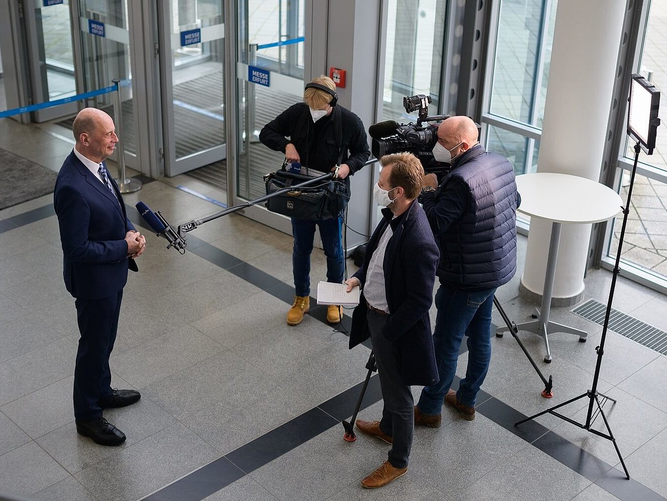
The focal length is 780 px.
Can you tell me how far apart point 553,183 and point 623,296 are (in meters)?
1.42

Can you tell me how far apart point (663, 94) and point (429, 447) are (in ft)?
11.3

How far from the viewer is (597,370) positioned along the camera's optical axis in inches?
172

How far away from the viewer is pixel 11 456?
424 centimetres

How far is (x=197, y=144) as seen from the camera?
832cm

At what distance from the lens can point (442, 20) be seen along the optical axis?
651 centimetres

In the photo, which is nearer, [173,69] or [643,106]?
[643,106]

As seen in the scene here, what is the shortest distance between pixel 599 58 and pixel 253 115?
10.1 ft

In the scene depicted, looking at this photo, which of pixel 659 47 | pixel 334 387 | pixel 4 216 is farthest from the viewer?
pixel 4 216

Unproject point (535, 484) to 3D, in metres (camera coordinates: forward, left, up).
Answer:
(4.12, -1.07, -1.23)

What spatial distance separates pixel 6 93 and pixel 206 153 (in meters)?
2.32

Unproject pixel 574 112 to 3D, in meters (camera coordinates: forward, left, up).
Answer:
(5.40, -1.67, 0.96)

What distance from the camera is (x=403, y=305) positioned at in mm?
3620

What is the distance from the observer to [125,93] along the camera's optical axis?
802cm

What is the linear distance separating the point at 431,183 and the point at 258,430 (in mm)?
1704

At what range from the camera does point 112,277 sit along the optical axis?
4040 millimetres

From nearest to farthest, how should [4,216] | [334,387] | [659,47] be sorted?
1. [334,387]
2. [659,47]
3. [4,216]

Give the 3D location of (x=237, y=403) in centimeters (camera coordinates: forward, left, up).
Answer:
(470, 57, -92)

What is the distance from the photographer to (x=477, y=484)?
4.12m

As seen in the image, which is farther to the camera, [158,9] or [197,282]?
[158,9]

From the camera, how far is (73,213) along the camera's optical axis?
3.78 m

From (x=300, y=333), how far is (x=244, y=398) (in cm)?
83
